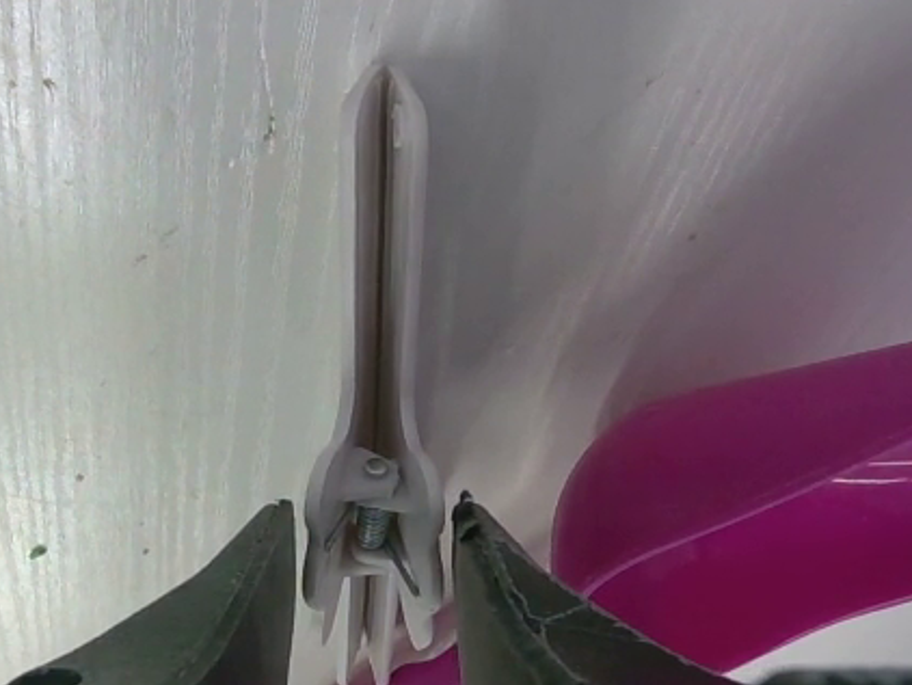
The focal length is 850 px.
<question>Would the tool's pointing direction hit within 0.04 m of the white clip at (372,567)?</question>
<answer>Yes</answer>
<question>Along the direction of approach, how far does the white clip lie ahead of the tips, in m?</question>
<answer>0.007</answer>
